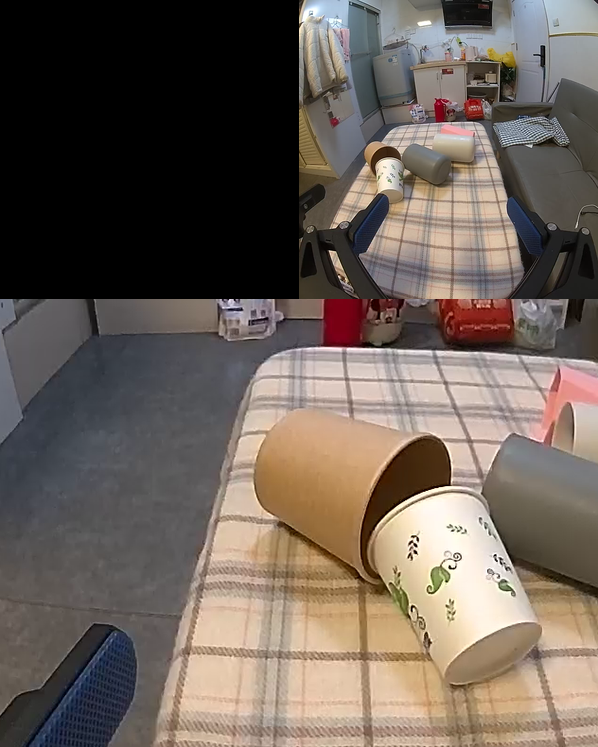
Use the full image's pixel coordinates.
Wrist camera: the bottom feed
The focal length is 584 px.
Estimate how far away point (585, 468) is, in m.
0.322
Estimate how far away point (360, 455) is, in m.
0.298
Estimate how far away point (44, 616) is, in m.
0.896
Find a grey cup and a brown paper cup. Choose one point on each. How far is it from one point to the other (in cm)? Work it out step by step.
Grey cup: pixel (569, 514), depth ≈ 30.5 cm
Brown paper cup: pixel (341, 486), depth ≈ 29.4 cm
Gap in the image plane ≈ 12.4 cm
Depth gap = 30.5 - 29.4 = 1.1 cm
Straight-line distance = √(gap in the image plane² + depth gap²) = √(12.4² + 1.1²) = 12.4 cm
